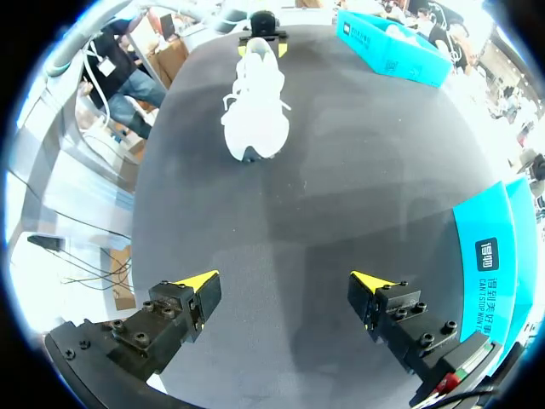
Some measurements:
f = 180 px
[request] How far apart, point to point, are pixel 233,283 and pixel 398,232?
1. 18.6 inches 2. 10.2 inches 3. 5.6 inches 4. 3.1 inches
[reply] 2. 10.2 inches
[request] Depth comparison between pixel 141,145 and pixel 398,232: which is farther?
1. pixel 398,232 2. pixel 141,145
[reply] 2. pixel 141,145
[request] How far off is pixel 249,358 from whoever took this picture?
1. 12.0 inches 2. 7.9 inches
[reply] 2. 7.9 inches
[request] From this vantage point, how far off is pixel 410,273?
1. 29.3 inches 2. 15.8 inches 3. 54.4 inches 4. 8.6 inches
[reply] 4. 8.6 inches
